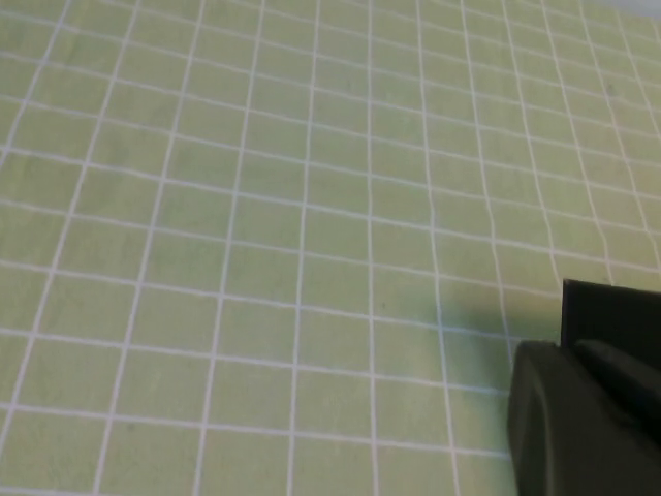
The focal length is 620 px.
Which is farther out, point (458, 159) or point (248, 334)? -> point (458, 159)
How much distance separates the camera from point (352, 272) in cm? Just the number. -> 40.9
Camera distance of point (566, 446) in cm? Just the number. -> 7.4
